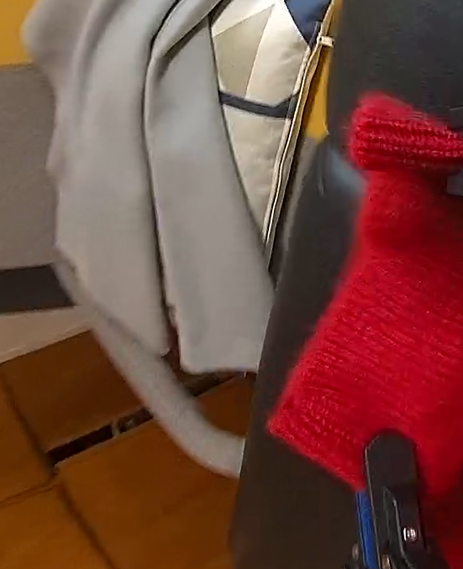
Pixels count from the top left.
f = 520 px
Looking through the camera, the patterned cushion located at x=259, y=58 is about 45.2 centimeters away.
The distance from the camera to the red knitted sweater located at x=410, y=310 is 16.4 centimeters.
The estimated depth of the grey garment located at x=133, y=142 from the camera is 52.9 centimeters.
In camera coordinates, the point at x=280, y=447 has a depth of 46.6 centimeters.
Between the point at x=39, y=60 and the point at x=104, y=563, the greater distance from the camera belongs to the point at x=104, y=563.
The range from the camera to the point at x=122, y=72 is 49.2 centimeters.
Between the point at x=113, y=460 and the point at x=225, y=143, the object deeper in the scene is the point at x=113, y=460.
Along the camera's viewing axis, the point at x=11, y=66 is 62.1 centimeters out.
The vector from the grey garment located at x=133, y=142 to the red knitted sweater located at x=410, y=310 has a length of 43.0 centimeters.
